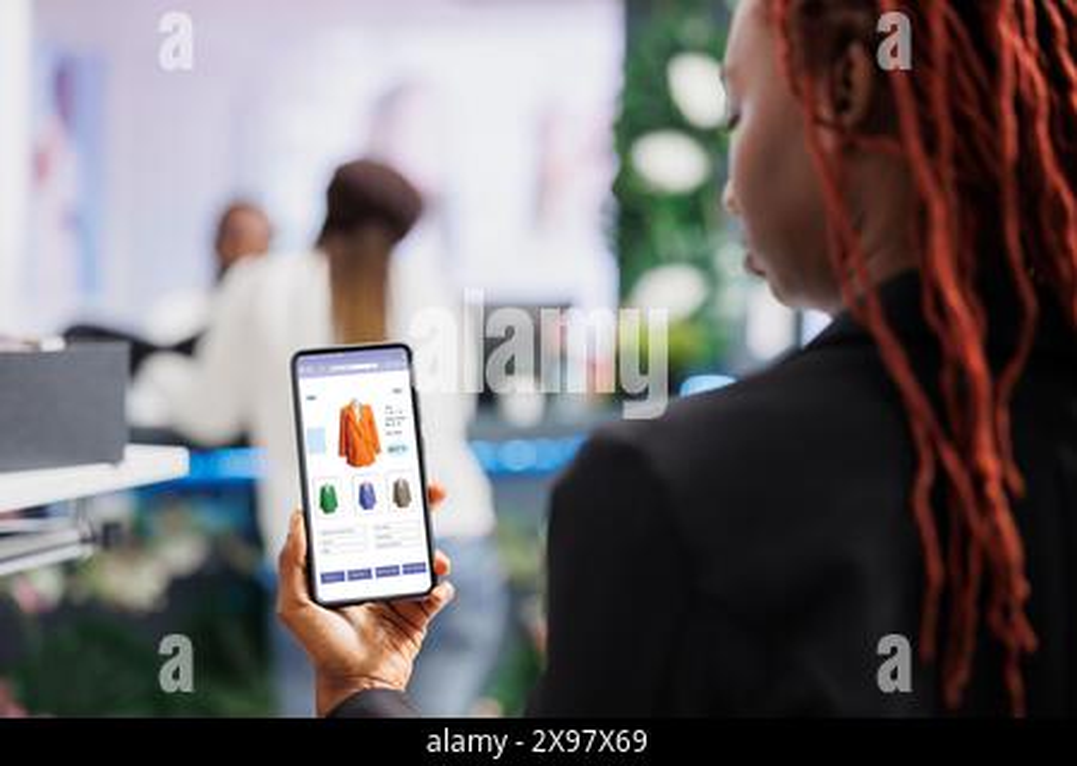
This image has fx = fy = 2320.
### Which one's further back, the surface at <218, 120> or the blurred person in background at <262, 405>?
surface at <218, 120>

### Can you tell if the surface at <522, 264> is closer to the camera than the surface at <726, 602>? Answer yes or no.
No

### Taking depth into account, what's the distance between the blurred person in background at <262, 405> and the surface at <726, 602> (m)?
3.07

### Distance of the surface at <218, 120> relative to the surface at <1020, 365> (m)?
4.10

